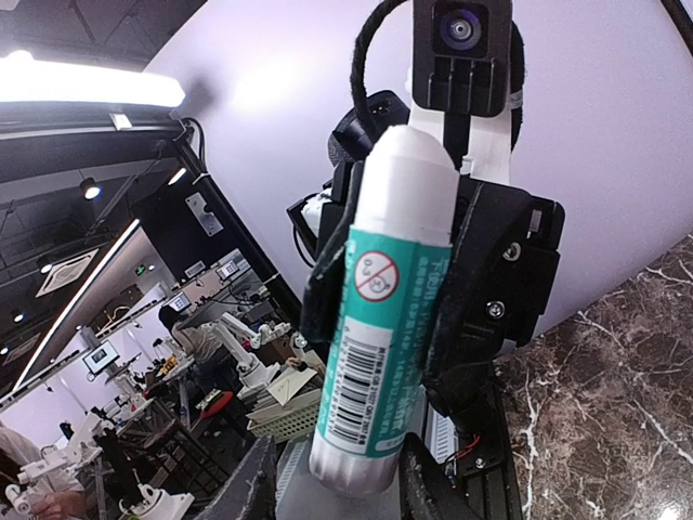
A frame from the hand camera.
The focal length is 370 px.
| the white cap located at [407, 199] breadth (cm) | 2.0 |
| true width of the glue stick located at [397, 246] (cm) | 1.9 |
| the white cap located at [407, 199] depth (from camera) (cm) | 7.3 |
